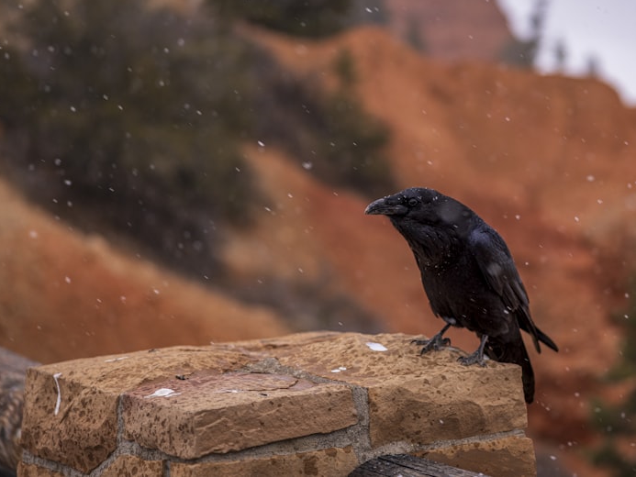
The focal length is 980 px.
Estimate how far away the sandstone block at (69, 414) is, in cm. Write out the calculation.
Edge pixels: (87, 358), (87, 472)
Actual size: about 30.1 cm
Size in the image = 472 - 358 = 114 px
Distance from the camera = focal length * actual size / size in the image = 980 * 30.1 / 114 = 258.8 cm
